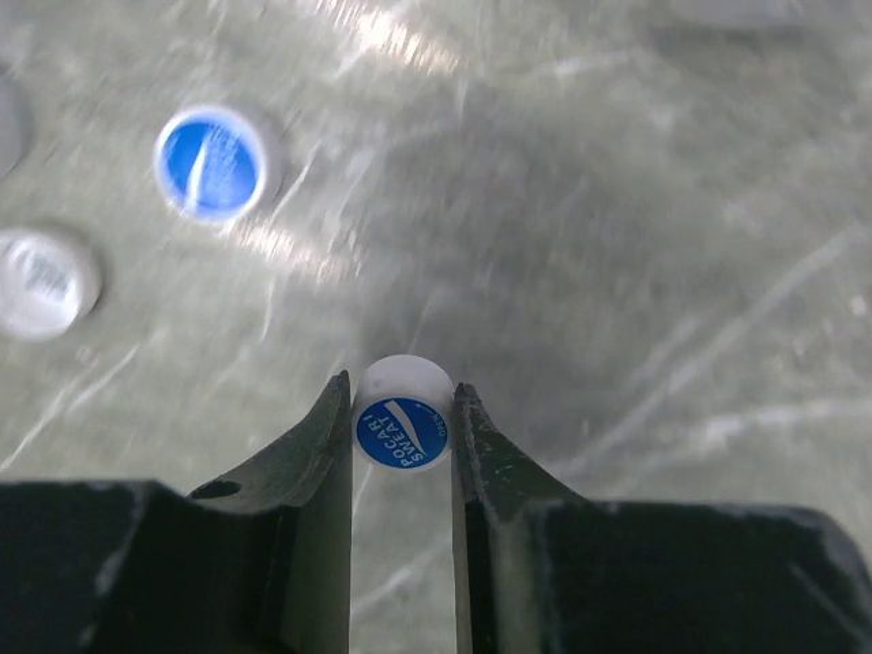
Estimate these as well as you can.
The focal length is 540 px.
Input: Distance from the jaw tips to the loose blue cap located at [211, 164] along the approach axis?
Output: 3.8 centimeters forward.
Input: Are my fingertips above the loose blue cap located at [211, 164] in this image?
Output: No.
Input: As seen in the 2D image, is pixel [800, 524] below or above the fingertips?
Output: In the 2D image, pixel [800, 524] is below the fingertips.
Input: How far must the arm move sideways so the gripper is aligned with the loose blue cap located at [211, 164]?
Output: Maybe 5.2 centimeters to the left.
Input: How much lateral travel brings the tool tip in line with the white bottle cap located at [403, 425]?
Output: Best guess: 0.2 centimeters to the left.
